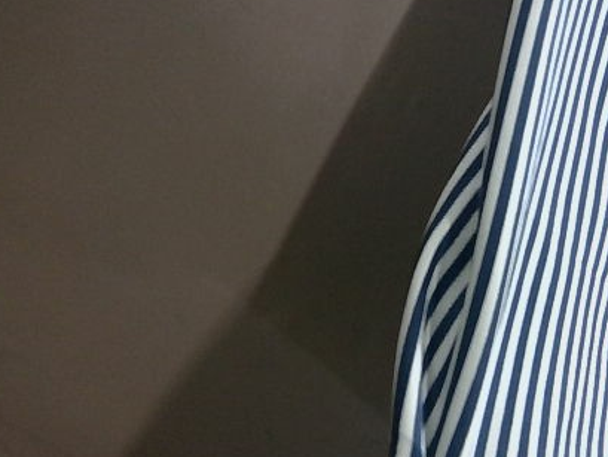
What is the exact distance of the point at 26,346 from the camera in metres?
0.243

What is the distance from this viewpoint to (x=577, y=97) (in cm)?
23.6

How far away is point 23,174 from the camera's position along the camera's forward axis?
0.787 ft

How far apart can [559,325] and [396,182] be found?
73 millimetres

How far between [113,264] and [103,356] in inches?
1.23

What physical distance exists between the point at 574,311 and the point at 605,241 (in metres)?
0.029

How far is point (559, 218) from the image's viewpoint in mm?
231

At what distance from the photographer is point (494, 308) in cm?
19.7

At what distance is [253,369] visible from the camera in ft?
0.806

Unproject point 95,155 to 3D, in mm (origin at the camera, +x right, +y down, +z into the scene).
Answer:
(-70, -25, 240)

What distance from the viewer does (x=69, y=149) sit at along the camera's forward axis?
24.0 centimetres

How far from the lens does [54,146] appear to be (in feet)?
0.787

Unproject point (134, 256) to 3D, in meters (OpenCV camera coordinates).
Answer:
(-0.057, 0.009, 0.242)

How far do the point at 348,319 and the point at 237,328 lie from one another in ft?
0.127

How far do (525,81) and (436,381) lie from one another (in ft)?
0.352

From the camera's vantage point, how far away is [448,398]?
185mm

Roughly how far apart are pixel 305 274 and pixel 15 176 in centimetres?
10.3

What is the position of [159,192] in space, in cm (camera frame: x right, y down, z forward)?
(-4.9, -1.2, 24.2)
